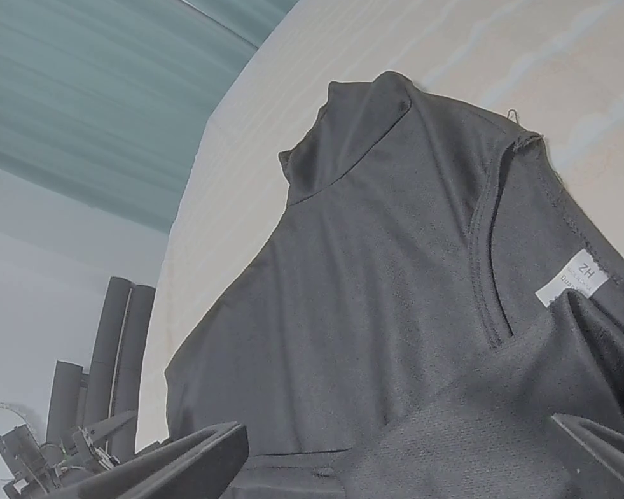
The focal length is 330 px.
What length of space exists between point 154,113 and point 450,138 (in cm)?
199.3

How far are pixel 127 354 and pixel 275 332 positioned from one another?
2.163 m

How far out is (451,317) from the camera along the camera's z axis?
169mm

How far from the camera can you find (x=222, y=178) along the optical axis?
0.776 meters

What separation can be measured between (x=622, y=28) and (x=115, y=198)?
2767 mm

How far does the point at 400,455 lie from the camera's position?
0.487 ft

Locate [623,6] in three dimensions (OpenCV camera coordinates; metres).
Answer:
(0.194, -0.170, 0.124)

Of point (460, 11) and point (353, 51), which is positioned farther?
point (353, 51)

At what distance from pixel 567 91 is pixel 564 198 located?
0.252ft

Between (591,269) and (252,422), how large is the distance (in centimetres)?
31.0

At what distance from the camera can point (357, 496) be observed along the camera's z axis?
157 millimetres

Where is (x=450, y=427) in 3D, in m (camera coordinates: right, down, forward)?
(0.063, 0.085, 0.134)

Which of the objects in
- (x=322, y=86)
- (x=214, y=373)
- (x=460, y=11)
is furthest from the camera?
(x=322, y=86)

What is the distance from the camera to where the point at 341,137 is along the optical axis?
343mm

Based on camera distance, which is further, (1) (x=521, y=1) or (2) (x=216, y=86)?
(2) (x=216, y=86)

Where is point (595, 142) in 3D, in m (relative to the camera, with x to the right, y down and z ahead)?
(0.147, -0.060, 0.129)

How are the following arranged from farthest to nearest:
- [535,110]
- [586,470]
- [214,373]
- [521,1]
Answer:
[214,373] > [521,1] > [535,110] > [586,470]

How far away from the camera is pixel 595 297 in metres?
0.109

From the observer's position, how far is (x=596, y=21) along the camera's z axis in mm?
140

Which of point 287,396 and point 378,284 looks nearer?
point 378,284

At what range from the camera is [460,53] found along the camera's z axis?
24.3 cm

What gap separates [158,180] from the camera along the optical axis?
2224mm

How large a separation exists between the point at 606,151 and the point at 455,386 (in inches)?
5.76
